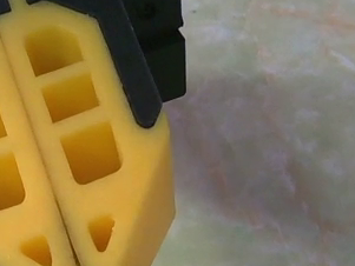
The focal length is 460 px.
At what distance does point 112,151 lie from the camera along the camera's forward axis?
3.61 inches

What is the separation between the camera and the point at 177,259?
290mm

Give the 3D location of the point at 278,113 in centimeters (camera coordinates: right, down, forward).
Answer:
(7.4, -1.3, 36.1)

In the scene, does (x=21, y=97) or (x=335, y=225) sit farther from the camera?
(x=335, y=225)

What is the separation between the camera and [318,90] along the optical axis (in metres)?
0.371

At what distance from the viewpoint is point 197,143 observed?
0.351 metres

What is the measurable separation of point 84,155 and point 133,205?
1.5cm

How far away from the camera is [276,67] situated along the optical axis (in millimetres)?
393

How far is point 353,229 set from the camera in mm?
294

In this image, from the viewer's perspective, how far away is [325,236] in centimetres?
29.2

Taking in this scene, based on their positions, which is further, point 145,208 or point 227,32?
point 227,32

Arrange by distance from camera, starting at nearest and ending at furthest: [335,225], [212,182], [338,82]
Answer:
[335,225] < [212,182] < [338,82]

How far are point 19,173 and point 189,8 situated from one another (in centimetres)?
39.5

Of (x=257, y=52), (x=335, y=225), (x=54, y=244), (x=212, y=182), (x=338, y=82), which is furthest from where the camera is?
(x=257, y=52)

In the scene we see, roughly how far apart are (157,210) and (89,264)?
19mm

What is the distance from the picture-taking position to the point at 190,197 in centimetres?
32.1

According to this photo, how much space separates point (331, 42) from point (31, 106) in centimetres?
35.6

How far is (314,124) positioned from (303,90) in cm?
3.5

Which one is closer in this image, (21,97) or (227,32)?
(21,97)

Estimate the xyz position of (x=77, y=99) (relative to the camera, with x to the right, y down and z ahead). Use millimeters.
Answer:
(-20, -7, 93)

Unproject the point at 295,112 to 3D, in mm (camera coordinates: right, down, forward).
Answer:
(85, -14, 360)

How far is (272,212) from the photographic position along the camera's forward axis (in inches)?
12.08

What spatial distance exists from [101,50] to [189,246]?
0.222m
